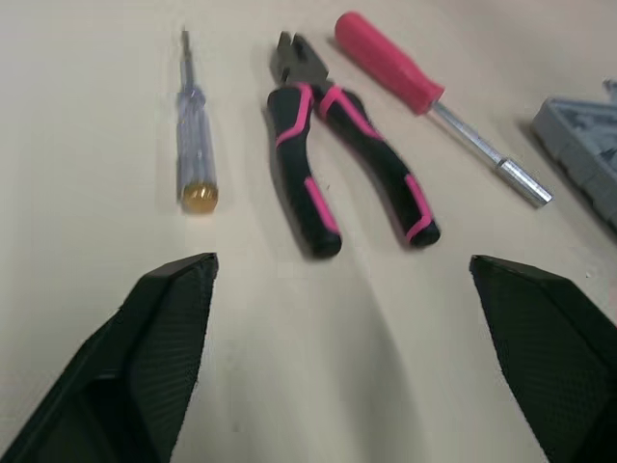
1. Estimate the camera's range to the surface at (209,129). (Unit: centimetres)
17.3 centimetres.
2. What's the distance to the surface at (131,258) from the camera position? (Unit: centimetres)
12.6 centimetres.
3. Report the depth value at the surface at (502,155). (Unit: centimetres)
21.9 centimetres.
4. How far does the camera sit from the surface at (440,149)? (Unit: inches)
8.6 inches.
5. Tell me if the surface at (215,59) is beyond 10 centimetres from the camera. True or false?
True.
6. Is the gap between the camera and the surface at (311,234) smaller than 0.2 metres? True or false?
True.
